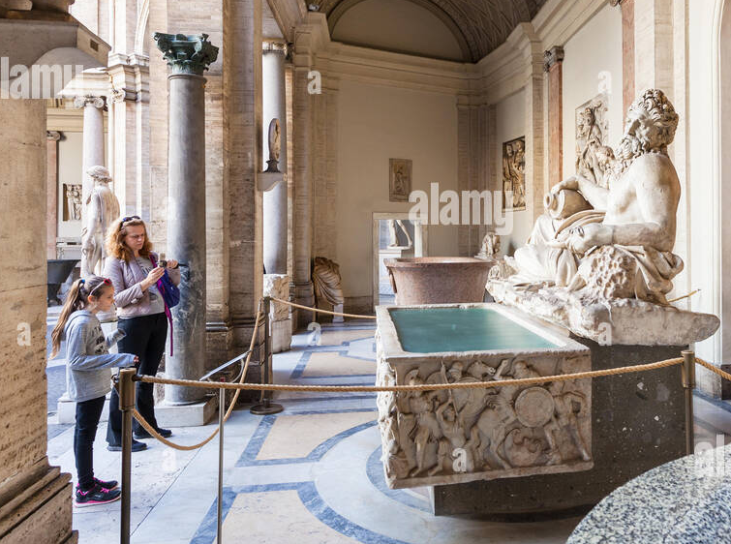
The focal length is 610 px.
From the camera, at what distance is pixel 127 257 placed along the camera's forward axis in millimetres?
4951

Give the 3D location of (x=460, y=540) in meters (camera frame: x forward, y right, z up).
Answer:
(3.28, 0.52, -1.44)

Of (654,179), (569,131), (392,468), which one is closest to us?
(392,468)

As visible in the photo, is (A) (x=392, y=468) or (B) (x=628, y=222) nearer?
(A) (x=392, y=468)

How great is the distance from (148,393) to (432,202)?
1268 centimetres

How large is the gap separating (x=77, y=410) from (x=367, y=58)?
13.8m

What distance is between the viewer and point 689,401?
287 centimetres

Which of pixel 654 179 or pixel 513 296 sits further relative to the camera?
pixel 513 296

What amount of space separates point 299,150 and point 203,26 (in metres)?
6.71

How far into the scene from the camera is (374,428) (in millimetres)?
5383

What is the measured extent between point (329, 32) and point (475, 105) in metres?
4.49

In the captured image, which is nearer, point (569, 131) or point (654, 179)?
point (654, 179)

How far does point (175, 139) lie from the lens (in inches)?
231

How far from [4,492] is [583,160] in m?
10.6

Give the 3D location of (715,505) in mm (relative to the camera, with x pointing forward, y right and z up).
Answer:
(1006, 619, -414)

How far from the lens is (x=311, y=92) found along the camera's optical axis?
13220mm

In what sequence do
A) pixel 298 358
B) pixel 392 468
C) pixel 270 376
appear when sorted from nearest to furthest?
pixel 392 468 < pixel 270 376 < pixel 298 358

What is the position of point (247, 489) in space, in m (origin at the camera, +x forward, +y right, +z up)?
(4.15, -0.73, -1.40)

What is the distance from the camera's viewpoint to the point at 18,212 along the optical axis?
7.96ft

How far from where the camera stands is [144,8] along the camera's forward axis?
12.9 m

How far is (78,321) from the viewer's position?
12.5 feet

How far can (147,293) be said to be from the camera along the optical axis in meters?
4.92

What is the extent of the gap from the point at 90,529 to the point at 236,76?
195 inches
